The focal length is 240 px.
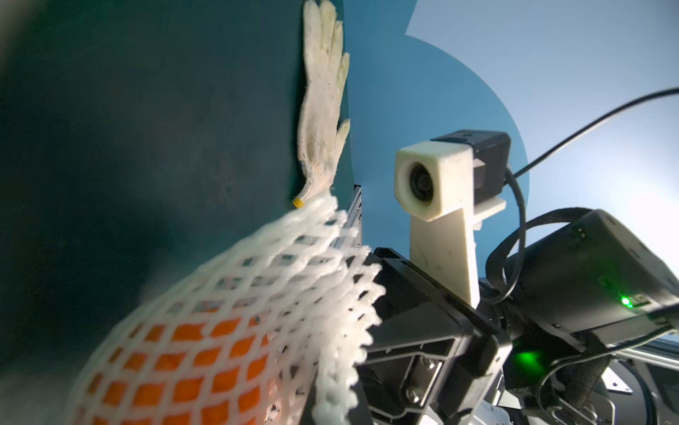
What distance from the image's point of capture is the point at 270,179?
8.53 inches

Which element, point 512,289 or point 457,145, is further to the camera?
point 512,289

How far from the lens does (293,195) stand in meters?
0.26

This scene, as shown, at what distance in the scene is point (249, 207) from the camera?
0.648 ft

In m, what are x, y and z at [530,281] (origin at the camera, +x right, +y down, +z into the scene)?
(0.134, 0.034, 0.163)

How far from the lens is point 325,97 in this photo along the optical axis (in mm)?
269

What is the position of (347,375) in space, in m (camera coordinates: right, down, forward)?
(0.004, 0.046, 0.079)

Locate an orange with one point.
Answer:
[184,332]

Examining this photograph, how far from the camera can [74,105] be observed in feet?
0.30

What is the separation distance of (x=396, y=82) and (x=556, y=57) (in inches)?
7.82

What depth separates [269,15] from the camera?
7.08 inches

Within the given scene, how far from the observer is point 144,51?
0.11 metres

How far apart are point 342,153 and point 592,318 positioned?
12.96 inches

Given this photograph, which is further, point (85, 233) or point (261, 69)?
point (261, 69)

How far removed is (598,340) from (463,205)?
12.6cm

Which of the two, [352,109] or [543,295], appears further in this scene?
[352,109]

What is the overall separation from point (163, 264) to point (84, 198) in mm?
49

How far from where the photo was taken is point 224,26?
14.7 cm
